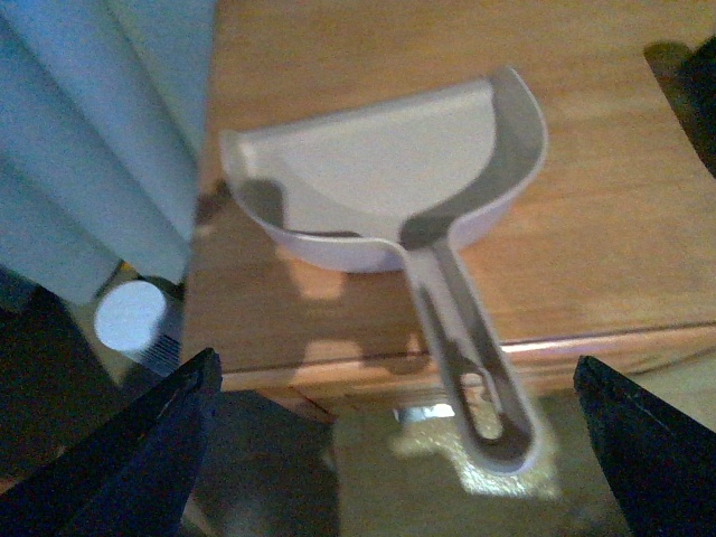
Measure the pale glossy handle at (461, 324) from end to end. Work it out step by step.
Actual span: about 13.6 cm
Opposite edges: (432, 245), (515, 472)
Span in the image = sqrt((515 - 432)^2 + (472 - 245)^2) = 242 px
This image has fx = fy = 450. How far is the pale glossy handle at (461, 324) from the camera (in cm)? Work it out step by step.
Depth = focal length * actual span / span in the image = 450 * 13.6 / 242 = 25.3 cm
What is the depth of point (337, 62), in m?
0.416
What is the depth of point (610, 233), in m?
0.309
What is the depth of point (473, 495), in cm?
63.9
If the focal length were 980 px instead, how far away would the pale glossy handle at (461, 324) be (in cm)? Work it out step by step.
Depth = focal length * actual span / span in the image = 980 * 13.6 / 242 = 55.1 cm
